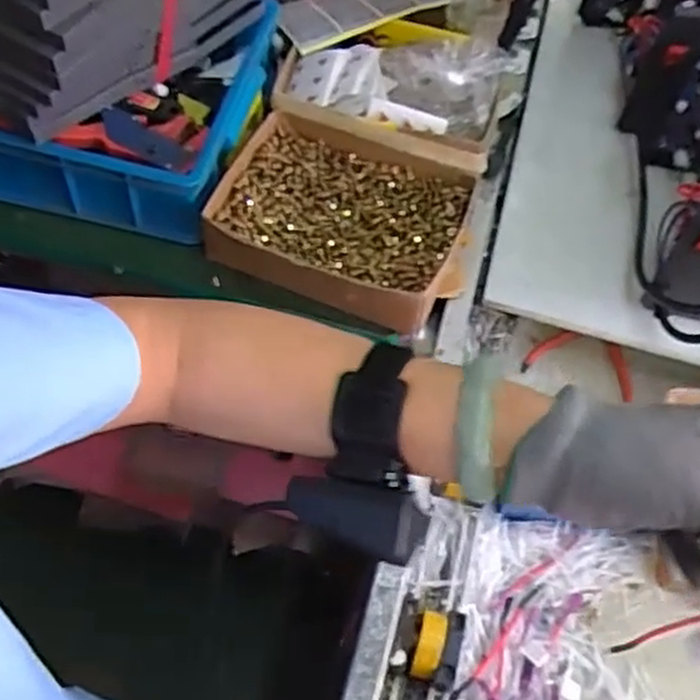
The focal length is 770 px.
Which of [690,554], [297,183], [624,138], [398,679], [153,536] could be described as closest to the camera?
[690,554]

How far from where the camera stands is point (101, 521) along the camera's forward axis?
1366mm

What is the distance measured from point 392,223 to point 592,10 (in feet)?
1.615

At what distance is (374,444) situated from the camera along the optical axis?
0.375 meters

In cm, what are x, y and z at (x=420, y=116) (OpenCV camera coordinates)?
(7.0, -23.1, 76.3)

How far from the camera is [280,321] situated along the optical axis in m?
0.395

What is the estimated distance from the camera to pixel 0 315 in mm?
326

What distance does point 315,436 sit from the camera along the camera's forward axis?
389mm

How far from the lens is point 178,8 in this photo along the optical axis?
705 mm

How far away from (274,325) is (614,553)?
0.423 meters

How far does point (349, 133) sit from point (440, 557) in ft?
1.342

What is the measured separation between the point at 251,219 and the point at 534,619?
0.421 meters

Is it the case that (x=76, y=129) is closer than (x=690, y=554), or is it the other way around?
(x=690, y=554)

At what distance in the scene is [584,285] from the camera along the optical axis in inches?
30.03

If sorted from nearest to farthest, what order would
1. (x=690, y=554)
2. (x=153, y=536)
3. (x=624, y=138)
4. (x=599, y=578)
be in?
(x=690, y=554) < (x=599, y=578) < (x=624, y=138) < (x=153, y=536)

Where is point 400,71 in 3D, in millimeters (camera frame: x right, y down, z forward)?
(53, -287, 791)

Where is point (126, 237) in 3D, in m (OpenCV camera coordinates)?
(-0.205, -0.104, 0.721)

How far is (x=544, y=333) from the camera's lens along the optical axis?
0.751 meters

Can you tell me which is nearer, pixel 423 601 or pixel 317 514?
pixel 317 514

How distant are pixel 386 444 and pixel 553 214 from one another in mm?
552

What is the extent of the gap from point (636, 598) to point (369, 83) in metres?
0.549

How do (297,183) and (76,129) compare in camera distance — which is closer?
(76,129)

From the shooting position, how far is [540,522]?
664 mm
